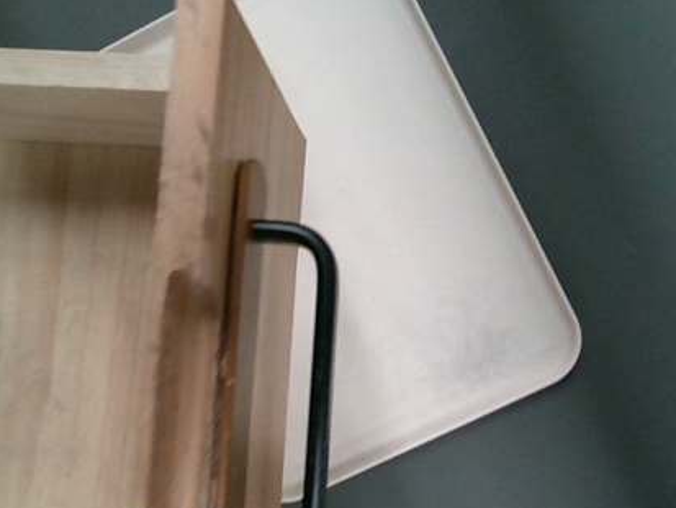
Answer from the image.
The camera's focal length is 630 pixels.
Give a pixel on the handle, and its distance along the optical axis in inches. Answer "absent" if you can't see it.

315,459, 8.4 inches

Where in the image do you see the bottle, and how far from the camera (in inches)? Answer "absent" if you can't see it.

absent

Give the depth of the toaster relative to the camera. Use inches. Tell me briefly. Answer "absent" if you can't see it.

absent

